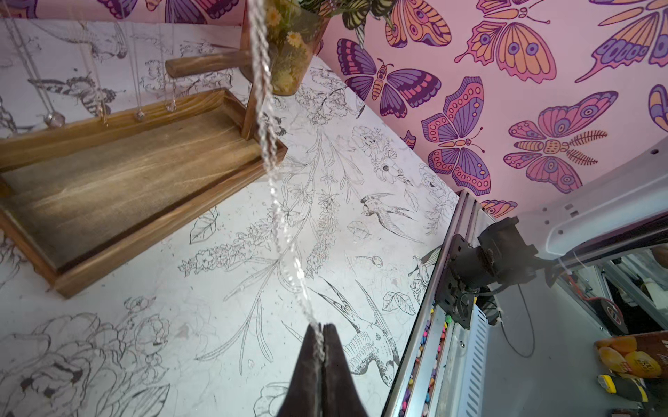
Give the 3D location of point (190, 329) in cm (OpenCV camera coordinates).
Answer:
(-13.7, 12.2, 24.2)

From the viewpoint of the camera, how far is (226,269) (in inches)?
11.34

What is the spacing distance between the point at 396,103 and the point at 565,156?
0.415m

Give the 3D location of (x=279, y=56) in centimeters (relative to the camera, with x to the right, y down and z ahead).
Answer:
(-8.6, -27.1, 45.9)

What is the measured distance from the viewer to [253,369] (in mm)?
249

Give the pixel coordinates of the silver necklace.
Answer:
[269, 152]

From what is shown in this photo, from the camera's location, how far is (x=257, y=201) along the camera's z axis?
1.175ft

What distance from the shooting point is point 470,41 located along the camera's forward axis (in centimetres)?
54.4

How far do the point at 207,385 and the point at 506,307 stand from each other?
55.4 cm

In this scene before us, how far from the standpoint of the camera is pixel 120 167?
0.291 m

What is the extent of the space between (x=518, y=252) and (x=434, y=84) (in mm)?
456

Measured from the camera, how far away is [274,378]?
0.828ft

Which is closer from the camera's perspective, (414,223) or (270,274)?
(270,274)

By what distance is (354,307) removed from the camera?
338 millimetres

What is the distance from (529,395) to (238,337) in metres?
0.482

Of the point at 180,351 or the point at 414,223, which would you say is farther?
the point at 414,223

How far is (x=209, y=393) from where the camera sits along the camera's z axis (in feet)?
0.734

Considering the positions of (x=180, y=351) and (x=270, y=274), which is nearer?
(x=180, y=351)
